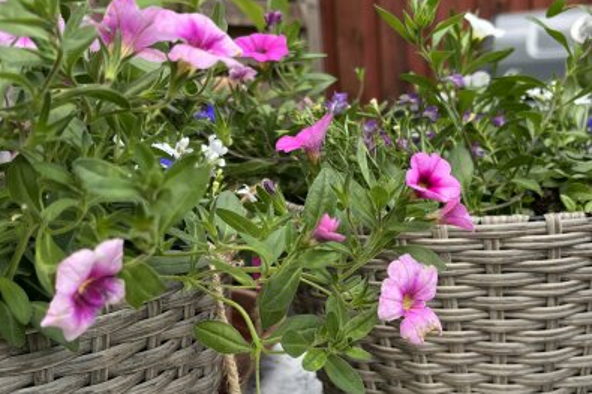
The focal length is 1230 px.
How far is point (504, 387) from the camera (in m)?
0.903
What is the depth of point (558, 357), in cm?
90.0
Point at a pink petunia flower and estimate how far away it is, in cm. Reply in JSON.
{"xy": [86, 288], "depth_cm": 62.1}
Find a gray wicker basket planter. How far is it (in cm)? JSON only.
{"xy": [505, 354], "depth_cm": 89.5}
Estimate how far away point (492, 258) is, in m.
0.869
